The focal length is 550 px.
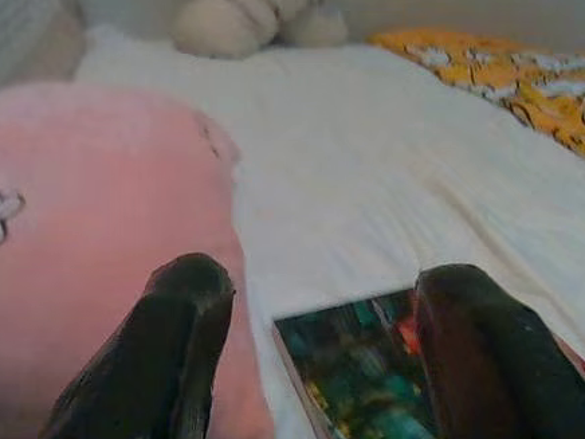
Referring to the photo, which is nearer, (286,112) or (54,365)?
(54,365)

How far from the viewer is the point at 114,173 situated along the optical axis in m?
0.34

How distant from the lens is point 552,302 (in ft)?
1.62

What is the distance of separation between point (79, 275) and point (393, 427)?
0.22 meters

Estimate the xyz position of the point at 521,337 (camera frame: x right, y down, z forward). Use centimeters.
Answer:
(3.0, 1.6, 7.2)

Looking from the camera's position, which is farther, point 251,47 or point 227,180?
point 251,47

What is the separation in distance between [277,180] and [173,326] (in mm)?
586

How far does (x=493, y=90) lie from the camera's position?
1.09 m

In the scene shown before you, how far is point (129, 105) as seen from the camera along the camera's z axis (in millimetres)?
436

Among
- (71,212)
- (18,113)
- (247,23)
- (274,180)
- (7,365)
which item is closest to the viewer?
(7,365)

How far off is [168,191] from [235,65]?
82.7 centimetres

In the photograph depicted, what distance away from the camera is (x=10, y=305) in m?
0.25

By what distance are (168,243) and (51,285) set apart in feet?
0.23

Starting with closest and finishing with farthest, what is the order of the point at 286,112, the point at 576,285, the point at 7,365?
the point at 7,365
the point at 576,285
the point at 286,112

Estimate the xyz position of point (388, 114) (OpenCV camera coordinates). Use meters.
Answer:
(0.160, -0.173, 0.920)

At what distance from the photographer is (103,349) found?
0.233 ft

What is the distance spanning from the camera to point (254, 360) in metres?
0.30

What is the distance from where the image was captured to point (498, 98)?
1042mm

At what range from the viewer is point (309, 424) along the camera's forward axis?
1.186 feet

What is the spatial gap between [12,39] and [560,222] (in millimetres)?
744

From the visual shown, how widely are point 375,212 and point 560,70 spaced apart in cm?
93.4

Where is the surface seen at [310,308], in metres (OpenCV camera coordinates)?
(0.015, 0.072, 0.446)
